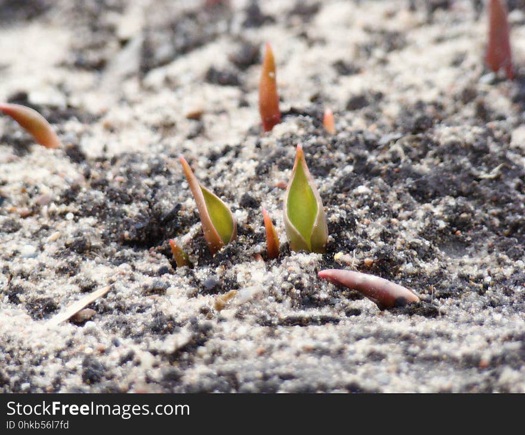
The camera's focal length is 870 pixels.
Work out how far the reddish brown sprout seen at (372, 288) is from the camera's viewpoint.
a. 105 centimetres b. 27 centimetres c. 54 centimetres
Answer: b
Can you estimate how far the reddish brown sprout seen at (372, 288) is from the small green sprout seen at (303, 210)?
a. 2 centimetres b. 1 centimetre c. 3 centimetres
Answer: c
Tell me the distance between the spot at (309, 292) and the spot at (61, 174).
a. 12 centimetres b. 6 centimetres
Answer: a
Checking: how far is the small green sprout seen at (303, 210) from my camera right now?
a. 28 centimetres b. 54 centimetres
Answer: a
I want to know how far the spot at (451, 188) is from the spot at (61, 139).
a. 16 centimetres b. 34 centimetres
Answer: a
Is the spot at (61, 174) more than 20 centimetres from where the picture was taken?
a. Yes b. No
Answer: a
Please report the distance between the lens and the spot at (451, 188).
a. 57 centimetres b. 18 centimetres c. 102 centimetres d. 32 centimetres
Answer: d
